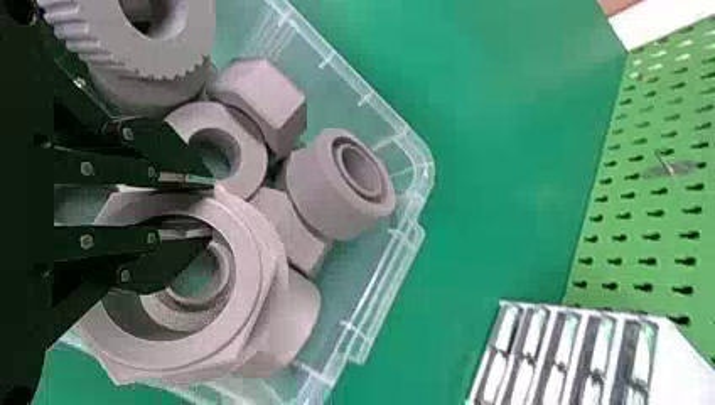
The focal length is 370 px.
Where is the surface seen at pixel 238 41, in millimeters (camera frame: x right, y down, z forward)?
(-114, -156, 344)

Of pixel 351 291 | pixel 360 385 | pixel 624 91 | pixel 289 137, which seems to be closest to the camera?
pixel 351 291

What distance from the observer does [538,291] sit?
64.3cm

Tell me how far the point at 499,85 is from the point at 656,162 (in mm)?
354

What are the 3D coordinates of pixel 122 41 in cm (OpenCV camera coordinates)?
(-16.3, -11.3, 24.8)

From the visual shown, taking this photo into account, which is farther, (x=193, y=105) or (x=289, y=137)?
(x=289, y=137)

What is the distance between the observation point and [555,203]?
70.5 centimetres

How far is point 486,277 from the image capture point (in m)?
0.583

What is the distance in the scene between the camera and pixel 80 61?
32.3cm

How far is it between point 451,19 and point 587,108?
42.5cm

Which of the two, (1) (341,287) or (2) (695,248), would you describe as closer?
(1) (341,287)

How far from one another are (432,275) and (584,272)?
0.352m

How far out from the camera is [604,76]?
2.892 ft

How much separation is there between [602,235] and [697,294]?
186 mm

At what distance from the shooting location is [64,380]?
304 mm

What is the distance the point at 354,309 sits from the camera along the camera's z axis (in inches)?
11.83

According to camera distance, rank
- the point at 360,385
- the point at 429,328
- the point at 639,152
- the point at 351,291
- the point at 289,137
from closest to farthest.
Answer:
1. the point at 351,291
2. the point at 289,137
3. the point at 360,385
4. the point at 429,328
5. the point at 639,152

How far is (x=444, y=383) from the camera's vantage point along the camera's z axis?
1.677 ft

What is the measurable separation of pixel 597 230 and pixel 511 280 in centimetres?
24.6

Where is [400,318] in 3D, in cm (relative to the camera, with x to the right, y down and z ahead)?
(5.6, 15.1, 49.0)

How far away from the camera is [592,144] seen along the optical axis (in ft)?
2.654

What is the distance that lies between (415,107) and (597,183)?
1.627 feet

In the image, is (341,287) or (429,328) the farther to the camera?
(429,328)
